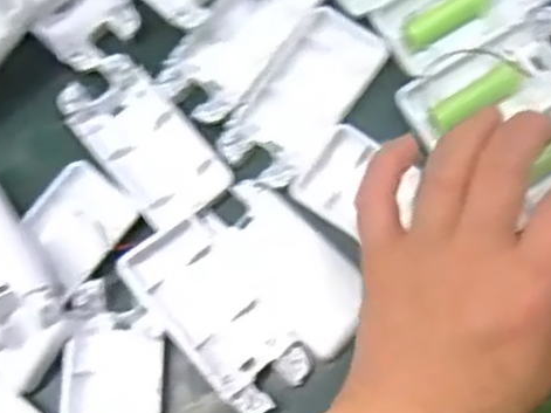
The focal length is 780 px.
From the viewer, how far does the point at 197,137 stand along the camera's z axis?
40.0 cm

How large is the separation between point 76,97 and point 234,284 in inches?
5.09

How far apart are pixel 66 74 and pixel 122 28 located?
0.125 feet

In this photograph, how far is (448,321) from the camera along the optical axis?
29.2 cm

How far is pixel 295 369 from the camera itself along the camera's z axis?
1.210 ft

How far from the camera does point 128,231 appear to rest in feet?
1.267

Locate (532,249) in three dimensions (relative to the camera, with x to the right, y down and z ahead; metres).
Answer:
(0.094, 0.016, 0.284)

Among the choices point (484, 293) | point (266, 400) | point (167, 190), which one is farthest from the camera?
point (167, 190)

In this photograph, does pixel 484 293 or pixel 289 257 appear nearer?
pixel 484 293

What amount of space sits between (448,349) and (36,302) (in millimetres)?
188

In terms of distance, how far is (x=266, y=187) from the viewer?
389 millimetres

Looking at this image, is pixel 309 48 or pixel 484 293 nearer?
pixel 484 293

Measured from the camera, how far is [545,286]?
28.1 centimetres

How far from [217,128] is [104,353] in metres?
0.126

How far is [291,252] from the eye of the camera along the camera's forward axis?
38.1cm

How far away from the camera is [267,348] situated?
1.230ft

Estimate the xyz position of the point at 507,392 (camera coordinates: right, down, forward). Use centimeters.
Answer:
(8.7, 7.0, 28.8)

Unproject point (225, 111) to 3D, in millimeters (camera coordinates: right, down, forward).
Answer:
(-26, -48, 404)

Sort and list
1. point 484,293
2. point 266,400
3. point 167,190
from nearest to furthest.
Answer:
1. point 484,293
2. point 266,400
3. point 167,190

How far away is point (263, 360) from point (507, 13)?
229mm

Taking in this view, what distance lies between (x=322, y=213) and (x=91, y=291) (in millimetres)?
118

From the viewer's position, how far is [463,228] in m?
0.288

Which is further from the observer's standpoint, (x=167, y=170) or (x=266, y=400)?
(x=167, y=170)
